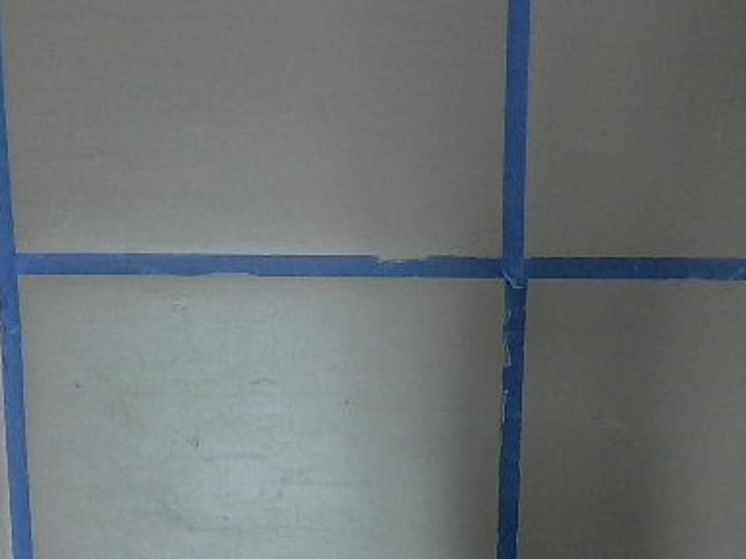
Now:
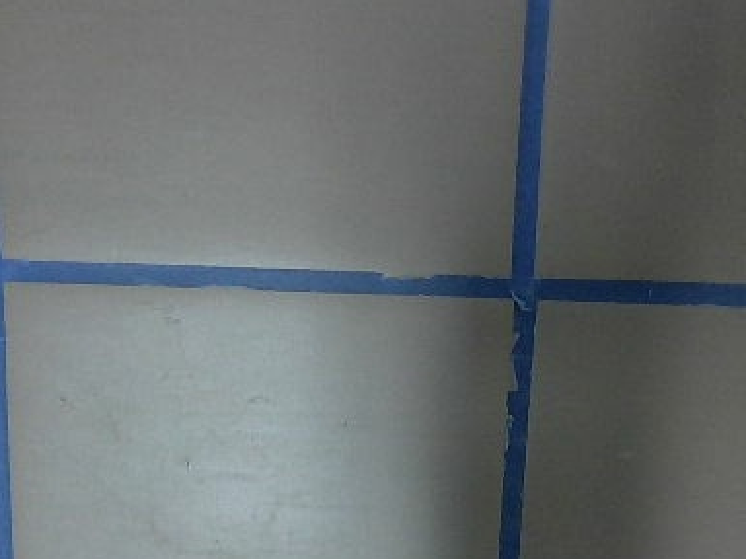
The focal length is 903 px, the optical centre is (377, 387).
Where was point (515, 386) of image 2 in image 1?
[509, 362]
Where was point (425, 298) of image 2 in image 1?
[420, 280]
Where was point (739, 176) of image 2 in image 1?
[718, 154]
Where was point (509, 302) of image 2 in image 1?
[501, 282]
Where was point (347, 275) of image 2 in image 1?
[345, 259]
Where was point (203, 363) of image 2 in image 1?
[210, 347]
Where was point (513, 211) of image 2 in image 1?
[502, 193]
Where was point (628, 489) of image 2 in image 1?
[620, 459]
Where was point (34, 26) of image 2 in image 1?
[42, 29]
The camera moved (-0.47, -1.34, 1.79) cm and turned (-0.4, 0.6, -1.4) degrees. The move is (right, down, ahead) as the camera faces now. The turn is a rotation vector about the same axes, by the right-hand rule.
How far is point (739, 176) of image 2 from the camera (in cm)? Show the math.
Match in image 1: (718, 154)
Lens distortion: small
Corrected for the turn = (718, 154) rotated by (0.4, -0.6, 1.4) degrees = (713, 156)
Disparity in x = 713 − 739 = -26 px
Pixels from centre = 713 − 377 = 336 px
Depth = (focal length × move right − pixels from centre × move ahead) / disparity = (903 × (-0.47) − 336 × 1.79) / (-26) = (-424.41 − 601.44) / (-26) = -1025.85 / (-26) = 39.5 cm
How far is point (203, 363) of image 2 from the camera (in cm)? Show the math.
Match in image 1: (210, 347)
Lens distortion: small
Corrected for the turn = (210, 347) rotated by (0.4, -0.6, 1.4) degrees = (201, 336)
Disparity in y = 336 − 363 = -27 px
Pixels from centre = 336 − 387 = -51 px
Depth = (focal length × move down − pixels from centre × move ahead) / disparity = (903 × (-1.34) − (-51) × 1.79) / (-27) = (-1210.02 − (-91.29)) / (-27) = -1118.73 / (-27) = 41.4 cm
